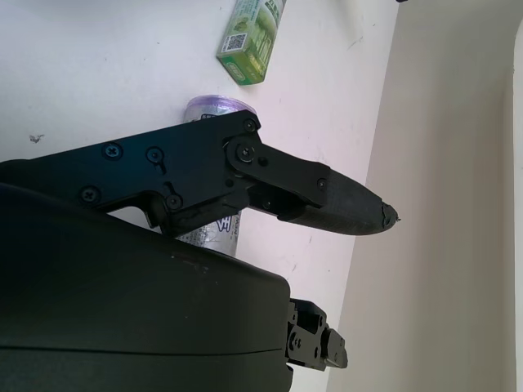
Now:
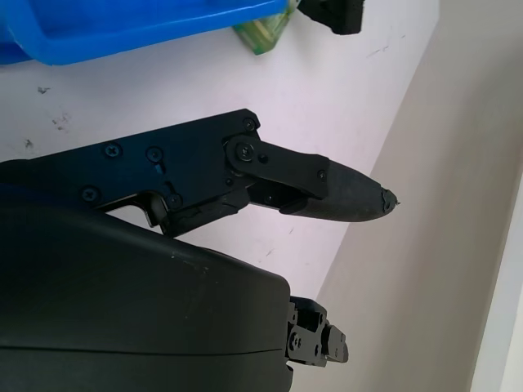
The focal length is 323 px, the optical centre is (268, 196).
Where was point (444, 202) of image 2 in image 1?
[442, 181]
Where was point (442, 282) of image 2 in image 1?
[458, 261]
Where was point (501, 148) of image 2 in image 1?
[484, 119]
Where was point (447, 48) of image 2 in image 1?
[411, 32]
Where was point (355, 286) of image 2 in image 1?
[374, 282]
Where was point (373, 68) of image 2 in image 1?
[351, 61]
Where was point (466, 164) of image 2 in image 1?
[454, 140]
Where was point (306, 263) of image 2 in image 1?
[323, 270]
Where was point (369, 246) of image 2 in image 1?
[379, 239]
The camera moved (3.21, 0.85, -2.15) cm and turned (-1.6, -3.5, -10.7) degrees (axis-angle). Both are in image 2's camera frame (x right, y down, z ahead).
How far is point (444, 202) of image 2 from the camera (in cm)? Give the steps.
Same point in image 1: (442, 181)
Lens distortion: small
With the camera's turn undone = (442, 181) rotated by (1.6, 3.5, 10.7) degrees = (469, 207)
Disparity in x = 469 - 444 = 25 px
Pixels from centre = 469 - 268 = 201 px
Depth = (focal length · move right - pixels from centre · move ahead) / disparity = (323 · 3.21 - 201 · (-2.15)) / 25 = (1036.83 - (-432.15)) / 25 = 1468.98 / 25 = 58.8 cm
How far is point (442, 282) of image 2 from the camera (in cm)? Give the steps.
Same point in image 1: (458, 261)
Lens distortion: small
With the camera's turn undone = (458, 261) rotated by (1.6, 3.5, 10.7) degrees = (469, 291)
Disparity in x = 469 - 442 = 27 px
Pixels from centre = 469 - 268 = 201 px
Depth = (focal length · move right - pixels from centre · move ahead) / disparity = (323 · 3.21 - 201 · (-2.15)) / 27 = (1036.83 - (-432.15)) / 27 = 1468.98 / 27 = 54.4 cm
